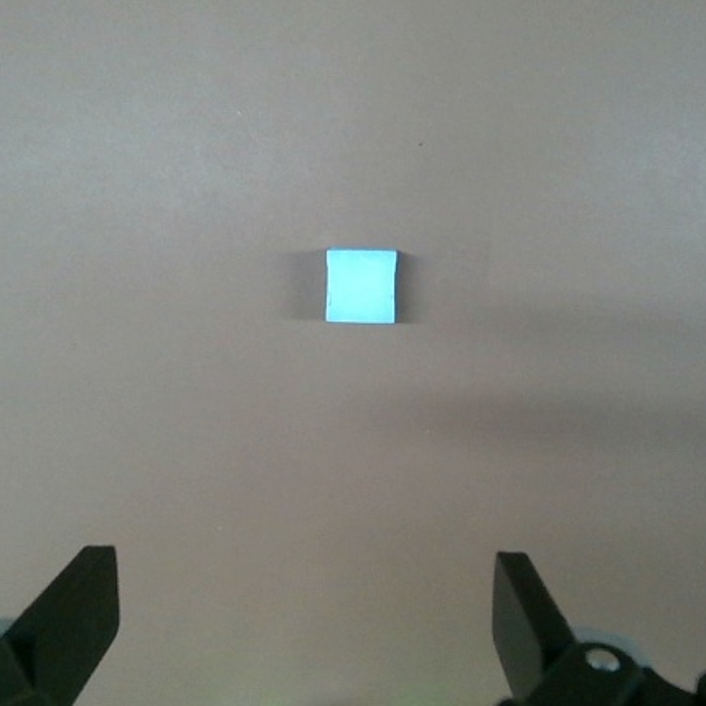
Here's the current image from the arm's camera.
From the image, the width of the blue block is estimated at 0.058 m.
The camera sees the blue block at a depth of 0.546 m.
